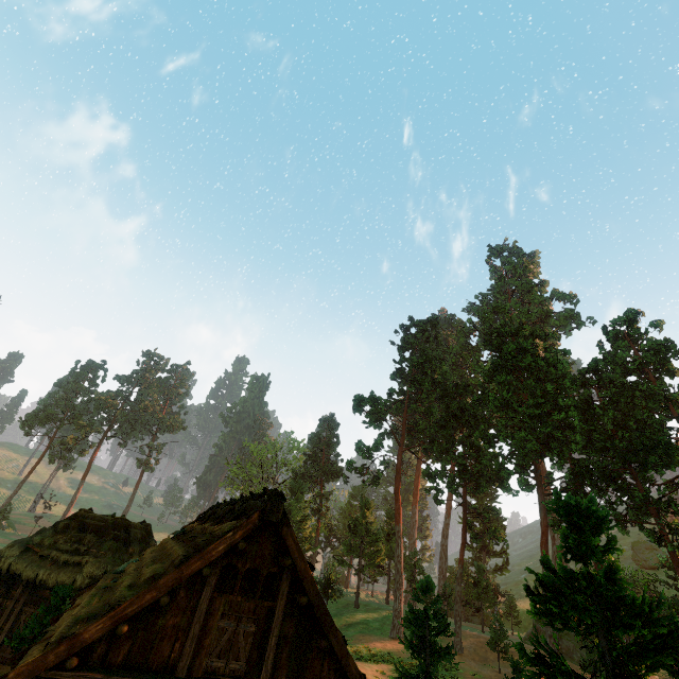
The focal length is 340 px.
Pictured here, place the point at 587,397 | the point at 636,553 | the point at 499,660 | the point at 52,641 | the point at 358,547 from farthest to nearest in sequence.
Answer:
the point at 636,553, the point at 358,547, the point at 587,397, the point at 499,660, the point at 52,641

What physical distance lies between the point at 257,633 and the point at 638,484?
99.3 ft

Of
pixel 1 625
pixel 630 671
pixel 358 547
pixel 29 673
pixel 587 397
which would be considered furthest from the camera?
pixel 358 547

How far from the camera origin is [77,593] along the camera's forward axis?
1598 cm

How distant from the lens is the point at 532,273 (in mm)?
57406

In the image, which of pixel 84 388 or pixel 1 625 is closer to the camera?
pixel 1 625

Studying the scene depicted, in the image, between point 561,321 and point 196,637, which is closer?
point 196,637

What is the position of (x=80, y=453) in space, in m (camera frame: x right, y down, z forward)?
(-45.92, 20.19, 60.09)

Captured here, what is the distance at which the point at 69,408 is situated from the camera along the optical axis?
62.9 m

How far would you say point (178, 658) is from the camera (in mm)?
8180

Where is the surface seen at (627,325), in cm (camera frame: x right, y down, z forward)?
(2911, -145, 3431)

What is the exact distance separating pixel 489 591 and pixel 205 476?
210 feet

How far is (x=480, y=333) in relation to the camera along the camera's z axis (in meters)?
52.0

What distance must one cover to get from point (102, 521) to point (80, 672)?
15.7 m

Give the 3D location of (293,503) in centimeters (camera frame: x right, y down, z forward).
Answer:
(-621, 2204, 4566)

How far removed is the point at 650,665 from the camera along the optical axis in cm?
882

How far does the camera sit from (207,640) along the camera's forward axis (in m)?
8.55

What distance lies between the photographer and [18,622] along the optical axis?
16.5 metres

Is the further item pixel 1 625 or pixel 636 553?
pixel 636 553

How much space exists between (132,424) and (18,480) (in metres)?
41.2

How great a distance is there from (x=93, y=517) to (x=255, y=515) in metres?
16.8

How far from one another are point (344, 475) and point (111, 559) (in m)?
26.8

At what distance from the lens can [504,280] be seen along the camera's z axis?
5856 centimetres
